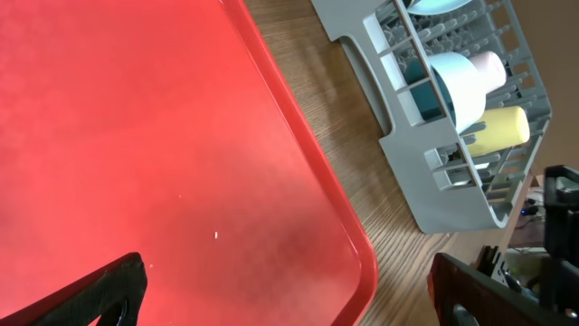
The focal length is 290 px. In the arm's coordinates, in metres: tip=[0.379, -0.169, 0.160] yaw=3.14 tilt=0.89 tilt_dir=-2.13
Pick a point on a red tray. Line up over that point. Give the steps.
Red tray: pixel (166, 166)
Going straight down, the gripper lands at: (171, 251)
Offset right in the image ≈ -0.012 m
Offset up in the image ≈ 0.069 m
Image right, in the arm's axes = (cos(yaw), sin(yaw)) = (cos(3.14), sin(3.14)) = (-1.000, 0.002)
Image up, in the arm's axes = (-sin(yaw), cos(yaw)) = (-0.002, -1.000)
Move = offset right × image right + offset up × image up = -0.012 × (-1.000, 0.002) + 0.069 × (-0.002, -1.000) = (0.012, -0.069) m
Goal = tip + move = (0.379, -0.169) + (0.012, -0.069) = (0.391, -0.238) m
Length of the move = √(0.012² + (-0.069)²) = 0.070 m
Lined up before moving (within 0.02 m)? 0.070 ≥ 0.02, so no
